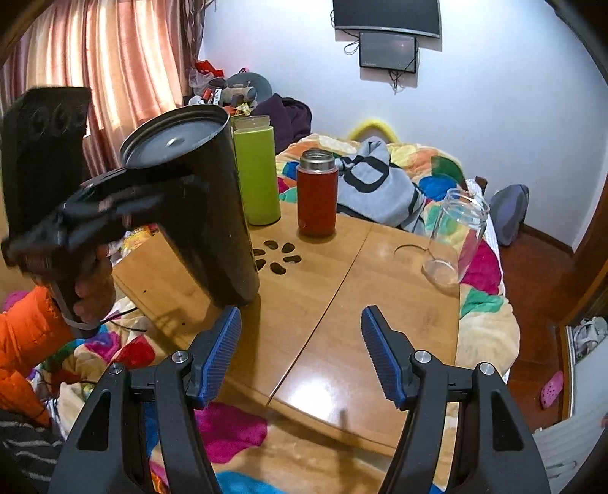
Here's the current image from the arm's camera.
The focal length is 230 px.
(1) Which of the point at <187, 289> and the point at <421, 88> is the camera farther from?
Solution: point at <421, 88>
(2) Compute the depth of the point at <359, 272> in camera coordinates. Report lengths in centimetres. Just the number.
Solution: 30.4
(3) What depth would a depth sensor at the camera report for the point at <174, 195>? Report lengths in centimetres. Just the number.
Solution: 11.2
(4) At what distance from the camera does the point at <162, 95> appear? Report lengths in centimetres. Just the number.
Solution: 137.9
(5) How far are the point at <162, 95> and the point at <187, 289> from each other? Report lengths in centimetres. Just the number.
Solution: 200.1
